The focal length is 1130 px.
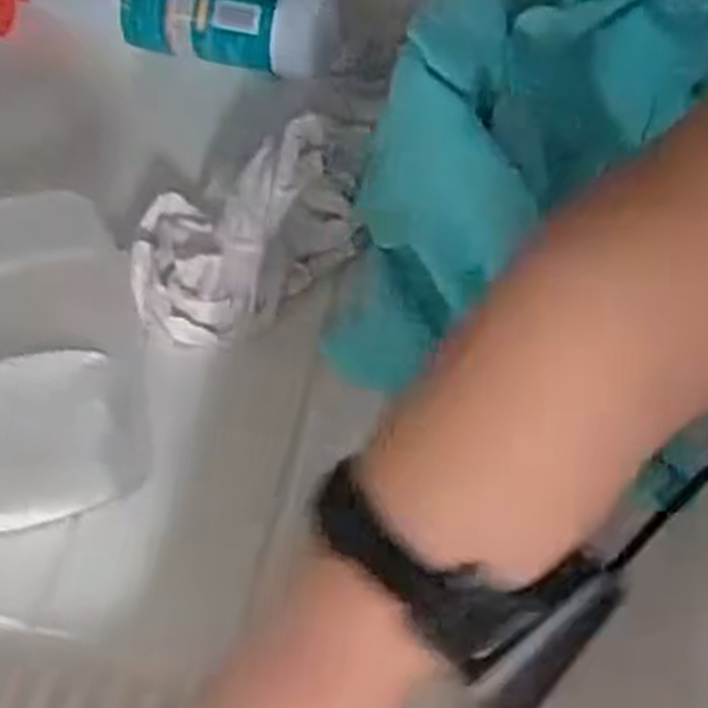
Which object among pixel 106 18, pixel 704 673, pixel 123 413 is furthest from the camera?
pixel 106 18

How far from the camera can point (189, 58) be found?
71.9 cm

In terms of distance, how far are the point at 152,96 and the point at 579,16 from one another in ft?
0.96

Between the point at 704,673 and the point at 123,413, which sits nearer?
the point at 704,673

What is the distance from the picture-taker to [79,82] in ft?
2.42

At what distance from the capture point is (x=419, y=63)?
0.58 meters

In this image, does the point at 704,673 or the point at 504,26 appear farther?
the point at 504,26

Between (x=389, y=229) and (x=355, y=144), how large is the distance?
2.33 inches

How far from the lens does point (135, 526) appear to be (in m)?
0.55

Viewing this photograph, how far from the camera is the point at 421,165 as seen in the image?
58.1 cm

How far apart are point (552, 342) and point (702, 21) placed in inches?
12.07

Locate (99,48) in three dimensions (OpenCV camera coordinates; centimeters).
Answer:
(-16.6, -20.0, 72.2)

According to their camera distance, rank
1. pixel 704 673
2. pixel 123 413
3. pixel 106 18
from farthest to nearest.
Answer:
pixel 106 18
pixel 123 413
pixel 704 673

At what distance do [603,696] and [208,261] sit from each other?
0.922 feet

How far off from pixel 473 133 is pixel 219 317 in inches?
6.31

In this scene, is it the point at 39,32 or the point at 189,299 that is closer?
the point at 189,299

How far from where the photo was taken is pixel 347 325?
1.986 feet

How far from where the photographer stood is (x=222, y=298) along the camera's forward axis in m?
0.59

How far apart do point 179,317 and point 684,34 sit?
0.976 feet

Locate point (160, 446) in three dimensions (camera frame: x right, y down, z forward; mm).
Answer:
(-96, 46, 561)

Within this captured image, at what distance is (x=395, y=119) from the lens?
59.5cm

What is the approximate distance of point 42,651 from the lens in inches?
20.48

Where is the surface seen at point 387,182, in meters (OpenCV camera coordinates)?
(0.017, -0.091, 0.598)
